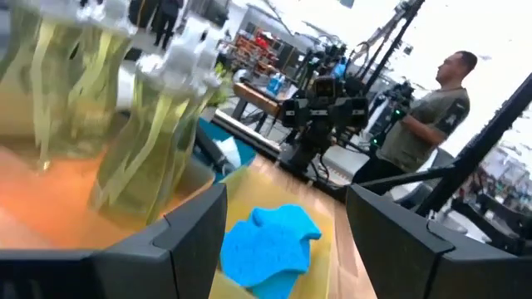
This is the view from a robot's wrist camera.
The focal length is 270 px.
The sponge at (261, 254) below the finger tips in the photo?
yes
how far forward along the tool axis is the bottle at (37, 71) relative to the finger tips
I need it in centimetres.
approximately 19 centimetres
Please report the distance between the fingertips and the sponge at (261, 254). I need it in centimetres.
approximately 25 centimetres
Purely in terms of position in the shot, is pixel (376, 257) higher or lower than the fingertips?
lower
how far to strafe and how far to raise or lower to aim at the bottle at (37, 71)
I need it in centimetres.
25 centimetres to the left, 4 centimetres up
